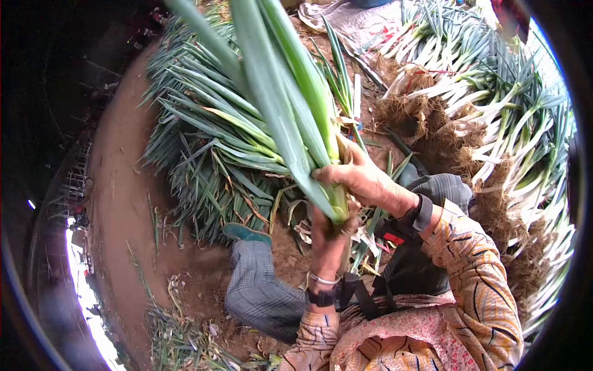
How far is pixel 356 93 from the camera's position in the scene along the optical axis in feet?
2.651

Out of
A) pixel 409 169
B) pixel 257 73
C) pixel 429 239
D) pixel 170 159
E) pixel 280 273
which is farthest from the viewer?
pixel 170 159

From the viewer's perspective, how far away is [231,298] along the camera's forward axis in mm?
414

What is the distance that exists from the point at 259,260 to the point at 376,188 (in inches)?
19.45

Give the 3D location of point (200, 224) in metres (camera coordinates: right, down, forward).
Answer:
(-0.564, 0.269, 1.047)

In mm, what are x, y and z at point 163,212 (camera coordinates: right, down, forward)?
(-1034, 251, 1246)

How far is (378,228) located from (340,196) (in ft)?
0.282

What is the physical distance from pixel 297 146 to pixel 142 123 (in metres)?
2.299

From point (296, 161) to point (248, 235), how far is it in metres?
0.658

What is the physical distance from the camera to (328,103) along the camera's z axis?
66.4cm

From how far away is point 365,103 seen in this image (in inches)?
31.29

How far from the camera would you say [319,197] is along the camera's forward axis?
25.0 cm

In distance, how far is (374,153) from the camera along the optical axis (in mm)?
752

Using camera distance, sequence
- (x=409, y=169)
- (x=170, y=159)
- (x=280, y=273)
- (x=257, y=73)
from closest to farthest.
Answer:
1. (x=257, y=73)
2. (x=409, y=169)
3. (x=280, y=273)
4. (x=170, y=159)

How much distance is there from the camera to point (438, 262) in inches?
8.84

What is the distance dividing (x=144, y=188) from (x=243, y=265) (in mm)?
1581

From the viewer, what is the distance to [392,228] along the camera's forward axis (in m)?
0.261

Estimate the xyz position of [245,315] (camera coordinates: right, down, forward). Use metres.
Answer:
(-0.120, 0.337, 0.380)

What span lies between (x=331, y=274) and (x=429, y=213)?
0.185 metres

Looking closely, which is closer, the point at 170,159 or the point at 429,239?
the point at 429,239

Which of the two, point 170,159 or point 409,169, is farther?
point 170,159

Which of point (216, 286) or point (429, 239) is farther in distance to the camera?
point (216, 286)

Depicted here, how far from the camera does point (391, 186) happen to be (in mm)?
225
